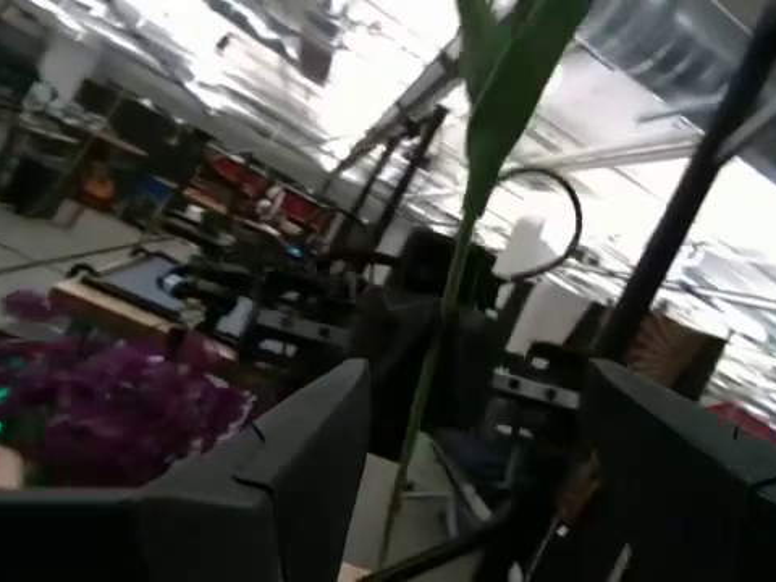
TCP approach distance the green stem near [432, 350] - 8.4 cm
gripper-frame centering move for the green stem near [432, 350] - Left 1.2 cm, then down 3.2 cm
